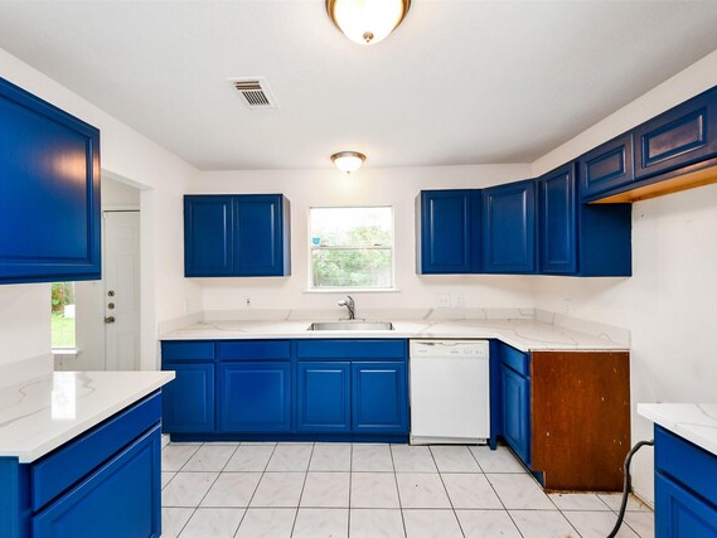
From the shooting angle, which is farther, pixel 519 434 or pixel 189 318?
pixel 189 318

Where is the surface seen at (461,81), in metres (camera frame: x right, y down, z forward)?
(0.55, -1.01, 1.81)

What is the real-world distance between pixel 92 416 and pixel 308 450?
69.0 inches

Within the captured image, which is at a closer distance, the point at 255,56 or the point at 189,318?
the point at 255,56

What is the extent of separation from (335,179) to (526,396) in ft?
8.07

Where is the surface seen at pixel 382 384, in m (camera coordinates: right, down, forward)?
(0.19, 0.93, 2.68)

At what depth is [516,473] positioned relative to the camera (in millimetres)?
2325

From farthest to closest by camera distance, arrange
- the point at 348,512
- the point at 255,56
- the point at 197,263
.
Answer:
the point at 197,263 > the point at 348,512 > the point at 255,56

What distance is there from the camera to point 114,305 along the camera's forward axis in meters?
3.27

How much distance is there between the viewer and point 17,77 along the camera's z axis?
5.13ft

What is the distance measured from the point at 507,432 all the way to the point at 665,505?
1284 millimetres

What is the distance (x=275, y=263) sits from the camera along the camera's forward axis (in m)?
2.97

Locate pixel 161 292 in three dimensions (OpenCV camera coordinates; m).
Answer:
(-1.59, 0.19, 2.66)

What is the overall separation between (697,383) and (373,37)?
223 centimetres

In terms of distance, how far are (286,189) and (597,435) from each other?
123 inches

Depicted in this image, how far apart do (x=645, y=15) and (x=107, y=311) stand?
4.37m

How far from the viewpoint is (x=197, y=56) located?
1.55 meters

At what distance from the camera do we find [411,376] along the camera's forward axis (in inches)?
105

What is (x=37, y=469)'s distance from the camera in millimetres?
1004

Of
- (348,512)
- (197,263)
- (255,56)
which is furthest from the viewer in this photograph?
(197,263)

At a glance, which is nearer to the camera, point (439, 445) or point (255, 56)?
point (255, 56)

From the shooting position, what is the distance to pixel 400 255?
3342 millimetres

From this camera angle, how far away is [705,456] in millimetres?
1134
